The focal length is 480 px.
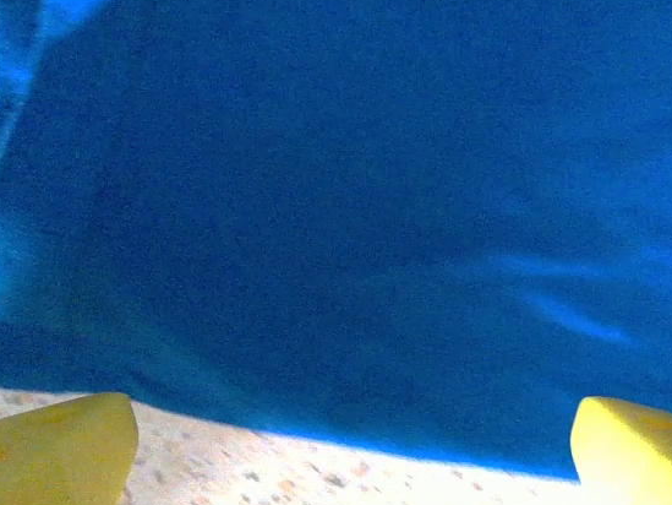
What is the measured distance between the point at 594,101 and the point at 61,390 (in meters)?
0.148

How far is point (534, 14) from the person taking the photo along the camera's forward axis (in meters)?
0.108

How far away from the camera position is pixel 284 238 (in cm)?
11.4

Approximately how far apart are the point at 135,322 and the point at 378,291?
0.059 meters

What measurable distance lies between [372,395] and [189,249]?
6.0 cm

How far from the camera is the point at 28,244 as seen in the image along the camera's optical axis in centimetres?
10.5

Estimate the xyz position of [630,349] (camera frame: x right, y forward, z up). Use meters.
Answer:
(0.084, 0.134, -0.028)

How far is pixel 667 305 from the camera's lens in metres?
0.132

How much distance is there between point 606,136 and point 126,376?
0.437ft

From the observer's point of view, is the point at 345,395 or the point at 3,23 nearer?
the point at 3,23

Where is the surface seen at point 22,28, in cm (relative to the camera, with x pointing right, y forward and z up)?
(-6.4, 9.7, 4.5)

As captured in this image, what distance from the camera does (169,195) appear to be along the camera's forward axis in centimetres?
10.9

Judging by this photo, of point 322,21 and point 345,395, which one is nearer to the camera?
point 322,21

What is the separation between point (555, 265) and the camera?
12.5cm

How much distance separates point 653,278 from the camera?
12.9 centimetres

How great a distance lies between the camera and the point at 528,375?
131 mm

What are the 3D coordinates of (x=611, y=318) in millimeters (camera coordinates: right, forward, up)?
(77, 131, -18)

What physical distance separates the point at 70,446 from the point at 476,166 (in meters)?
0.100

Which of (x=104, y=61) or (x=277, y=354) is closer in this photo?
(x=104, y=61)

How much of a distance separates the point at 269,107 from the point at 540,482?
13.6cm

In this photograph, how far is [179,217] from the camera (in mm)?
110
